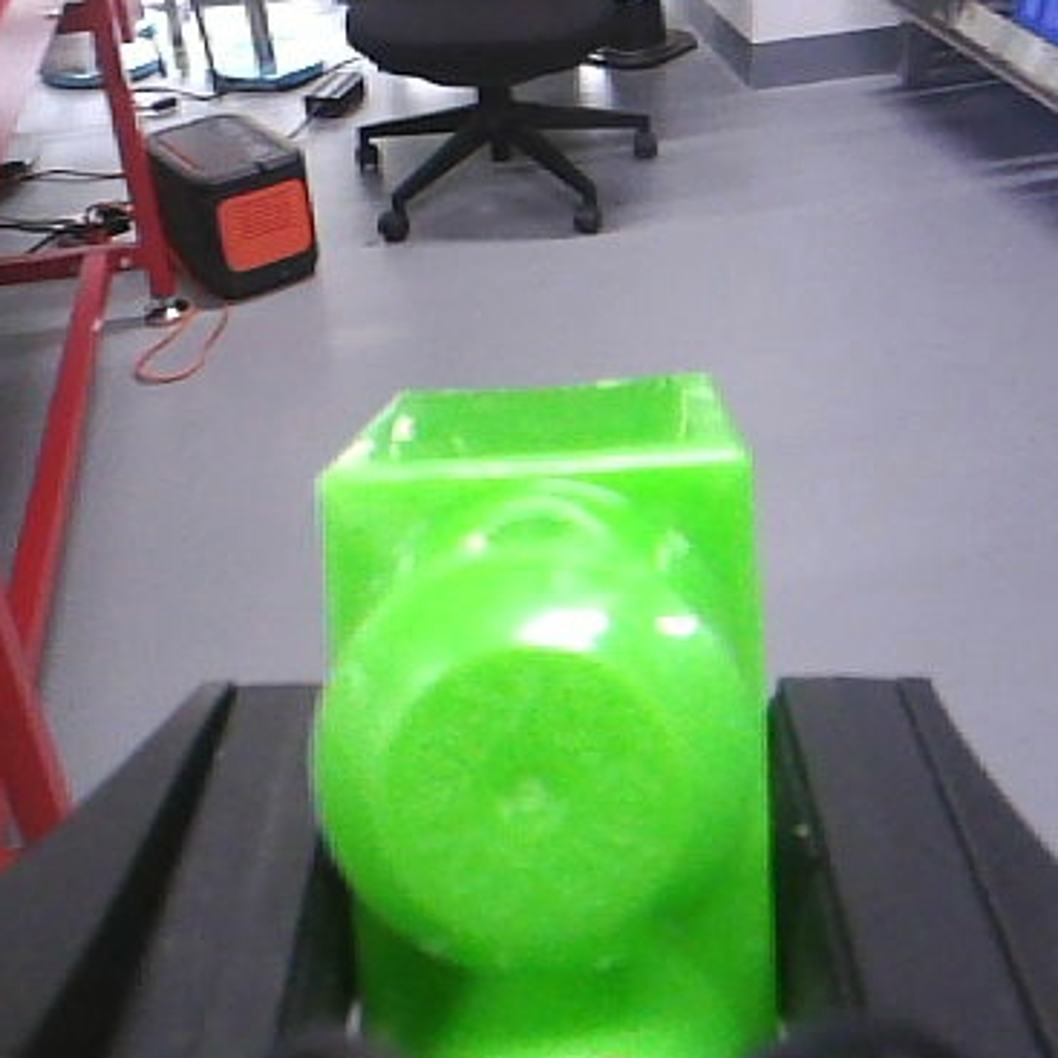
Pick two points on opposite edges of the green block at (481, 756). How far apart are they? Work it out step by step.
True size ≈ 3.0 cm
Edges: (311, 764), (769, 745)
Size in the image = √((769 − 311)² + (764 − 745)²) = 458 px
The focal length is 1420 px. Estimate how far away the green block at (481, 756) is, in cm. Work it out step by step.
Depth = focal length × true size ÷ size in the image = 1420 × 3.0 ÷ 458 = 9.3 cm
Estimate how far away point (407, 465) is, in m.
0.11
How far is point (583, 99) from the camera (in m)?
3.40
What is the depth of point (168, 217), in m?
2.65
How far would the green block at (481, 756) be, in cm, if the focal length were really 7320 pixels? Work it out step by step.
Depth = focal length × true size ÷ size in the image = 7320 × 3.0 ÷ 458 = 47.9 cm
